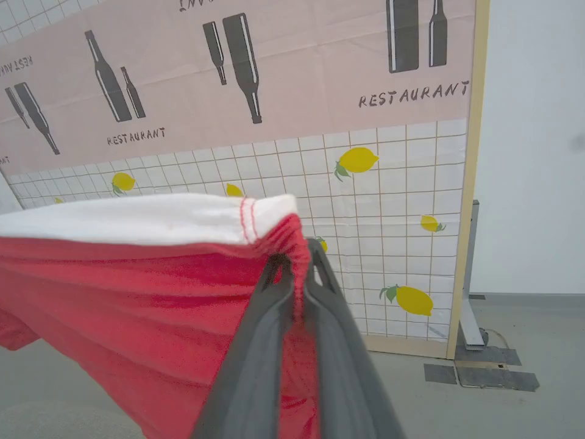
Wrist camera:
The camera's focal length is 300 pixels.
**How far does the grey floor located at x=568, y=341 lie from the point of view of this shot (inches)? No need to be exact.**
26

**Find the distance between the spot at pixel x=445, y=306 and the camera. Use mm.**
627

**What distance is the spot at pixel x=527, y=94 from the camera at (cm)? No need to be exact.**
54

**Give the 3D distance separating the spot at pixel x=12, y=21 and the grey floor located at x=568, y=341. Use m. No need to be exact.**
1.38

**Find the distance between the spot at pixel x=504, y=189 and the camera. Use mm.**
633

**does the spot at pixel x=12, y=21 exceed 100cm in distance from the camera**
No.

